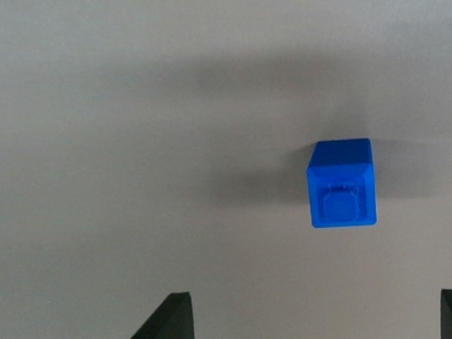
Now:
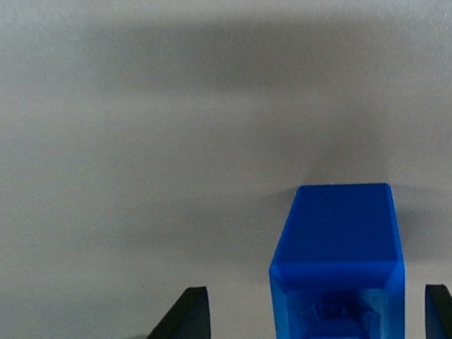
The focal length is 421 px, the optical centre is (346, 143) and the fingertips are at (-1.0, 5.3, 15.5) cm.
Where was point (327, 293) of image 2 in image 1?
[336, 179]
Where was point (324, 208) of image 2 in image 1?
[332, 149]
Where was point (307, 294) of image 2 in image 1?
[326, 181]
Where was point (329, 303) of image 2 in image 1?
[336, 184]
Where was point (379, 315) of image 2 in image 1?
[361, 191]
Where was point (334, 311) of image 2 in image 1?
[339, 186]
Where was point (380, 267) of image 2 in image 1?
[361, 166]
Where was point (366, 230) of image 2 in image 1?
[355, 155]
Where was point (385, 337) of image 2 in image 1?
[364, 205]
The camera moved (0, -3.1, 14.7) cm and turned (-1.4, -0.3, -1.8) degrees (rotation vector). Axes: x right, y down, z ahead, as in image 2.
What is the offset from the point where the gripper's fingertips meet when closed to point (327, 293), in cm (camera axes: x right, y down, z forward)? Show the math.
Match in image 1: (336, 179)
Lens distortion: small
Corrected for the turn = (336, 179) rotated by (1.4, 0.3, 1.8) degrees = (337, 168)
Disparity in y = 168 - 293 = -125 px
Pixels from centre = 168 - 143 = 25 px
Depth = (focal length · move down - pixels from centre · move ahead) / disparity = (421 · (-3.1) - 25 · 14.7) / (-125) = (-1305.1 - 367.5) / (-125) = -1672.6 / (-125) = 13.4 cm
Right of the camera = (x - centre x) · depth / focal length = (327 - 346) · 13.4 / 421 = -0.6 cm
Down from the camera = (y - centre y) · depth / focal length = (293 - 143) · 13.4 / 421 = 4.8 cm
From the fingertips = (right, down, depth) - fingertips = (-0.6, 4.8, 13.4) - (-1.0, 5.3, 15.5) = (0.4, -0.5, -2.1) cm
Is that point where the fingertips would close? yes
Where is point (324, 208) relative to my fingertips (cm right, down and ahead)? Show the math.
Match in image 1: (332, 149)
Lens distortion: small
Corrected for the turn = (332, 149) rotated by (1.4, 0.3, 1.8) degrees = (334, 138)
Disparity in y = 138 - 208 = -70 px
Pixels from centre = 138 - 143 = -5 px
Depth = (focal length · move down - pixels from centre · move ahead) / disparity = (421 · (-3.1) - (-5) · 14.7) / (-70) = (-1305.1 - (-73.5)) / (-70) = -1231.6 / (-70) = 17.6 cm
Right of the camera = (x - centre x) · depth / focal length = (324 - 346) · 17.6 / 421 = -0.9 cm
Down from the camera = (y - centre y) · depth / focal length = (208 - 143) · 17.6 / 421 = 2.7 cm
From the fingertips = (right, down, depth) - fingertips = (-0.9, 2.7, 17.6) - (-1.0, 5.3, 15.5) = (0.1, -2.6, 2.1) cm
Is that point where the fingertips would close? no
